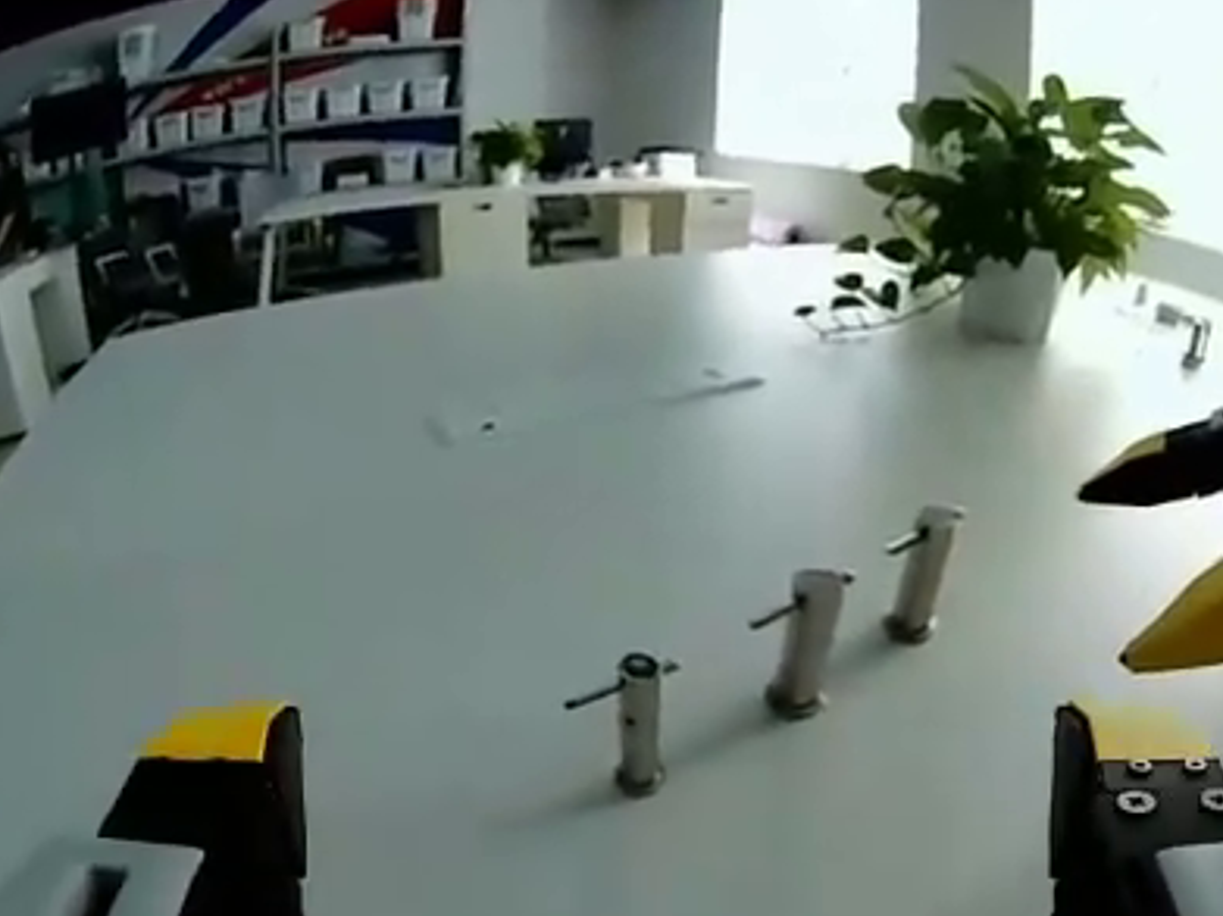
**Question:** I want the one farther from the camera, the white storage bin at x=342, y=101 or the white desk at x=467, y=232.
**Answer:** the white storage bin

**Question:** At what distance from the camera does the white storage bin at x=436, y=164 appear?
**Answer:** about 469.4 centimeters

